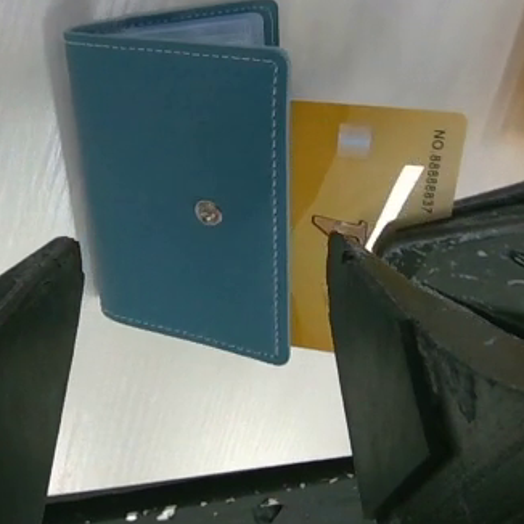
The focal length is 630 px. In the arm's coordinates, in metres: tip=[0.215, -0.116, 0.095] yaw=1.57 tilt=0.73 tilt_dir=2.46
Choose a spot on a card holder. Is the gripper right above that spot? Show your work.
Card holder: at (180, 102)
Where the gripper would land: (108, 178)
Gap right in the picture ≈ 0.015 m
Gap up in the picture ≈ 0.028 m
Picture right, in the arm's axes = (cos(yaw), sin(yaw)) = (cos(1.57), sin(1.57)) = (0.001, 1.000)
Picture up, in the arm's axes = (-sin(yaw), cos(yaw)) = (-1.000, 0.001)
Move = gap right * picture right + gap up * picture up = 0.015 * (0.001, 1.000) + 0.028 * (-1.000, 0.001) = (-0.028, 0.015) m
Target = tip + move = (0.215, -0.116) + (-0.028, 0.015) = (0.187, -0.101) m
Length of the move = sqrt((-0.028)^2 + 0.015^2) = 0.032 m
Lined up (within 0.02 m)? 0.032 >= 0.02, so no
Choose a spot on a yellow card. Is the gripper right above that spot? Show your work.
Yellow card: at (352, 153)
Where the gripper would land: (108, 178)
Gap right in the picture ≈ 0.049 m
Gap up in the picture ≈ 0.016 m
Picture right, in the arm's axes = (cos(yaw), sin(yaw)) = (cos(1.57), sin(1.57)) = (0.001, 1.000)
Picture up, in the arm's axes = (-sin(yaw), cos(yaw)) = (-1.000, 0.001)
Move = gap right * picture right + gap up * picture up = 0.049 * (0.001, 1.000) + 0.016 * (-1.000, 0.001) = (-0.016, 0.049) m
Target = tip + move = (0.215, -0.116) + (-0.016, 0.049) = (0.199, -0.067) m
Length of the move = sqrt((-0.016)^2 + 0.049^2) = 0.052 m
Lined up (within 0.02 m)? 0.052 >= 0.02, so no
